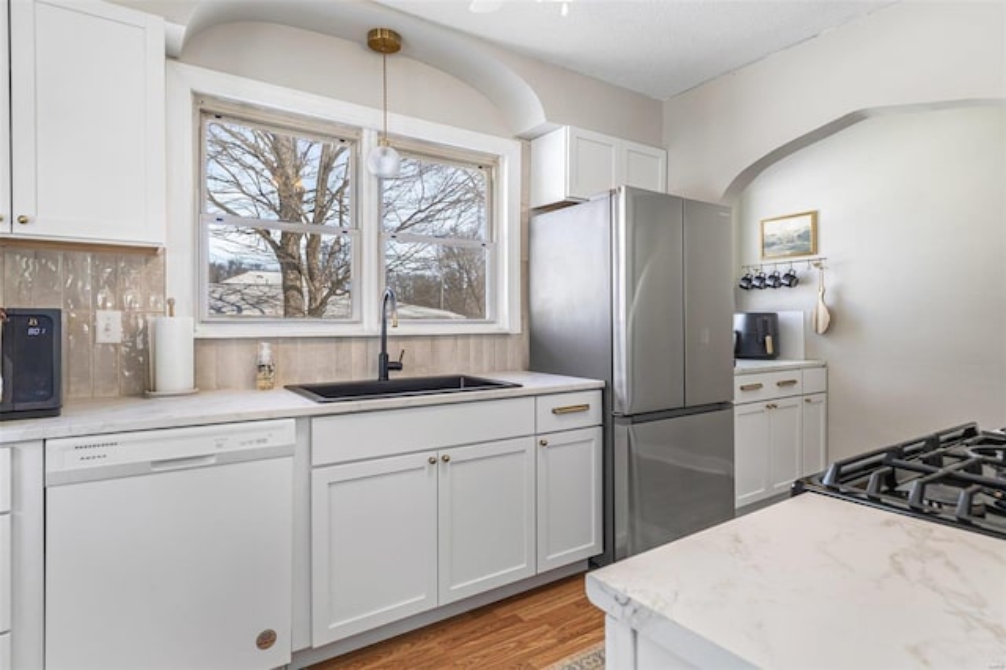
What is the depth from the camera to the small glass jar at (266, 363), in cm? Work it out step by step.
Edges: (265, 342), (265, 390)
Physical size parallel to the image plane ≈ 20.0 cm
Size in pixels = 390 - 342 = 48 px
Focal length ≈ 550 px
Distance = focal length · physical size / size in pixels = 550 · 20.0 / 48 = 229.2 cm
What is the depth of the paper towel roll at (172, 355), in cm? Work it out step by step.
Edges: (170, 316), (172, 395)
Physical size parallel to the image plane ≈ 29.4 cm
Size in pixels = √((172 - 170)² + (395 - 316)²) = 79 px
Distance = focal length · physical size / size in pixels = 550 · 29.4 / 79 = 204.7 cm
